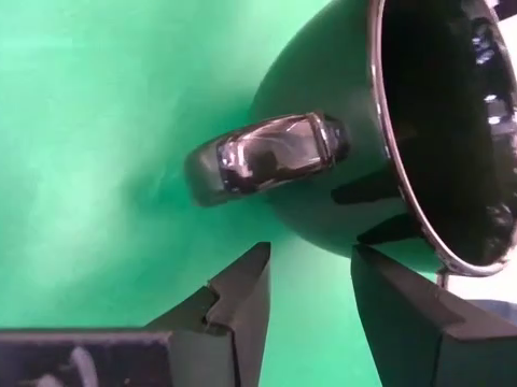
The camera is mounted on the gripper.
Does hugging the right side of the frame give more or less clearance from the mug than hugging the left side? less
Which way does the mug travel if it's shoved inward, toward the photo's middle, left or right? left
